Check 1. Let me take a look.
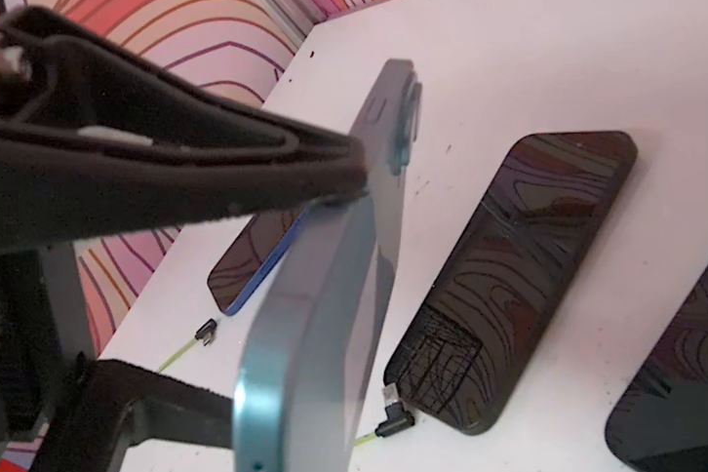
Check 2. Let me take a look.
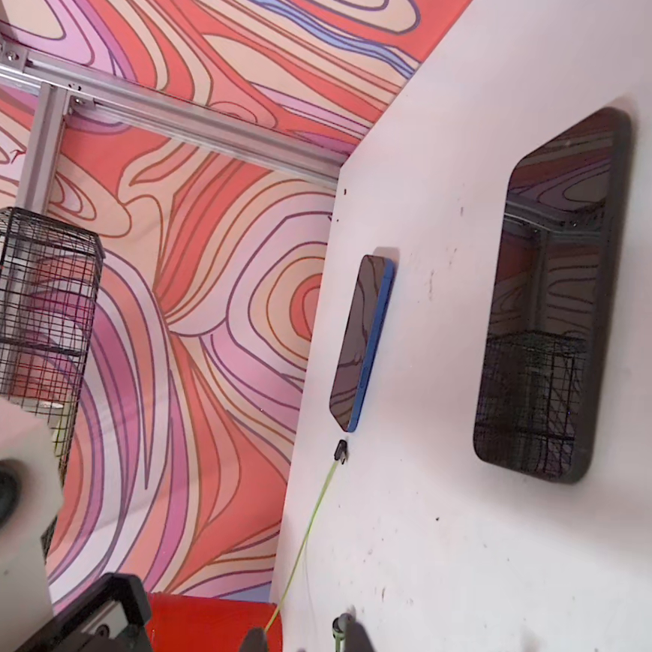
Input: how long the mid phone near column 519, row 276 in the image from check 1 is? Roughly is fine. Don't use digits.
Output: Fifteen centimetres.
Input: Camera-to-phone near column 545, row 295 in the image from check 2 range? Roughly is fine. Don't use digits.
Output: Twenty-four centimetres.
